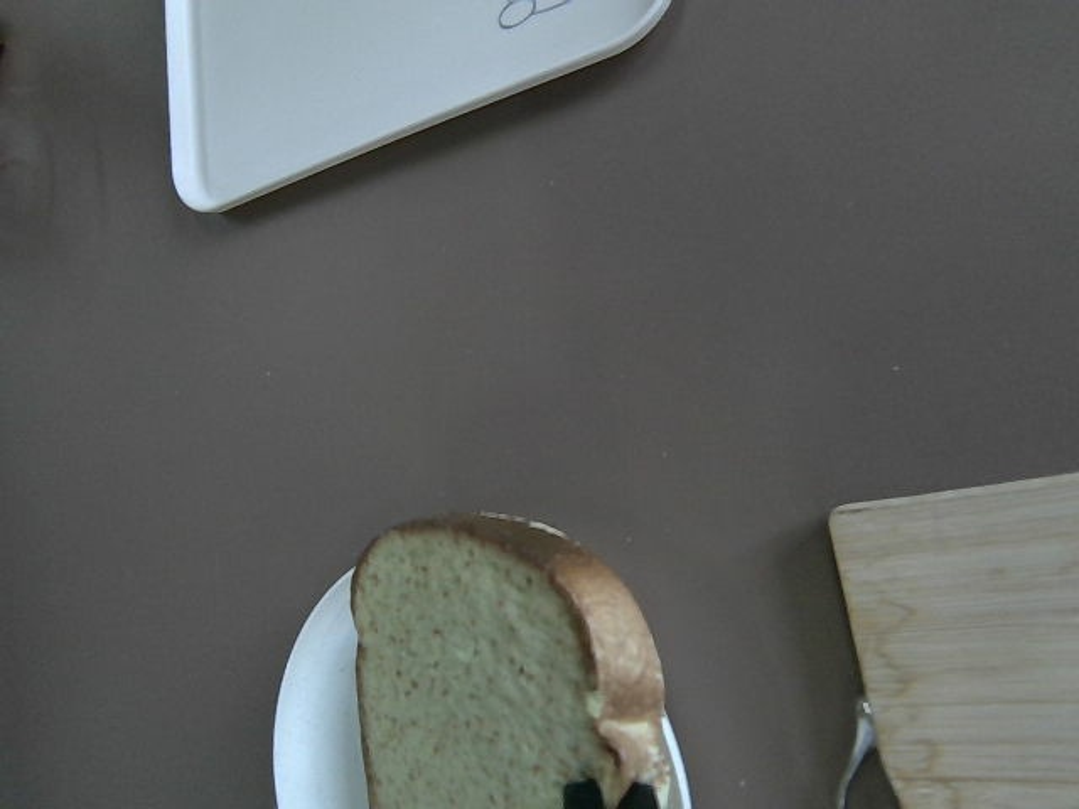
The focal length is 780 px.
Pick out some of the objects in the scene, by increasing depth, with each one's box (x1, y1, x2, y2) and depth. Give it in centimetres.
1. wooden cutting board: [829, 475, 1079, 809], 23.7 cm
2. silver metal utensil: [836, 696, 877, 809], 25.6 cm
3. white plate: [273, 571, 691, 809], 36.6 cm
4. white plastic tray: [165, 0, 669, 211], 43.1 cm

